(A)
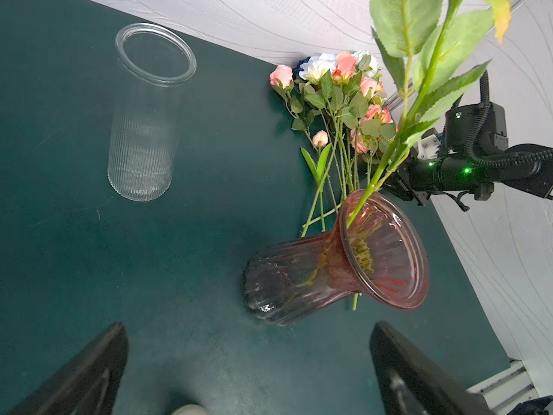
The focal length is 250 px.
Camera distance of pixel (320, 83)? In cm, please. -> approximately 62.6 cm
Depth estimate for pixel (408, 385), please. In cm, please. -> approximately 8.2 cm
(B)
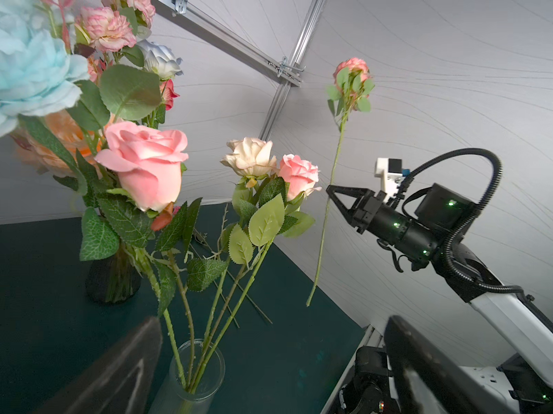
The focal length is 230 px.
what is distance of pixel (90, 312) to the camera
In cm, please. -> approximately 46.6 cm
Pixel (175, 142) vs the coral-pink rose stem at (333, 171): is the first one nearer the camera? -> yep
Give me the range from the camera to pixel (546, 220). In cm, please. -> approximately 54.9 cm
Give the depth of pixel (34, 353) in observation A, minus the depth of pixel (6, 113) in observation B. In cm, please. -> 11.4 cm
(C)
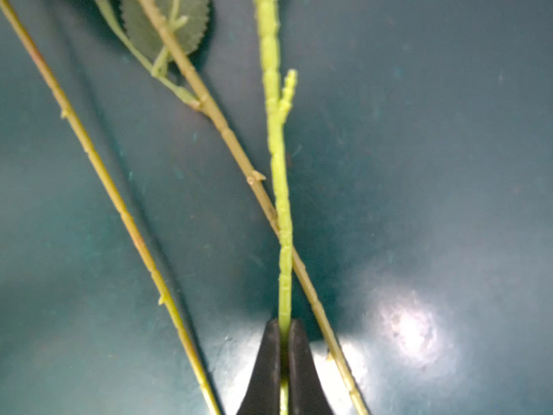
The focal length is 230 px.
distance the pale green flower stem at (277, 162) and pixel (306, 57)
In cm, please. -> approximately 3.8 cm
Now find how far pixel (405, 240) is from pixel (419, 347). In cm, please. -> approximately 4.1 cm
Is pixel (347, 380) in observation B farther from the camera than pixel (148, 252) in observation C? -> yep
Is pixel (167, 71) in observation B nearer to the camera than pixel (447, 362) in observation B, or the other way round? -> pixel (447, 362) in observation B
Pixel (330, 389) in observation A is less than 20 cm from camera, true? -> nope
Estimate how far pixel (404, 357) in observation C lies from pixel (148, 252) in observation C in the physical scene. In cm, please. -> approximately 11.2 cm
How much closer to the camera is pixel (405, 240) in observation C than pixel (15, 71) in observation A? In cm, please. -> 21.8 cm
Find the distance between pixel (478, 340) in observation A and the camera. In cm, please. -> approximately 60.5 cm
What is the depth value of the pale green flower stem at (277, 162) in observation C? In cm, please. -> approximately 8.7 cm
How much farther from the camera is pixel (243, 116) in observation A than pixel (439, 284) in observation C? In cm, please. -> 41.9 cm
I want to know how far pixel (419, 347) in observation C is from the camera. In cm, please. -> approximately 9.2 cm
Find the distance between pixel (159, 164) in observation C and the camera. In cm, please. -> approximately 9.8 cm
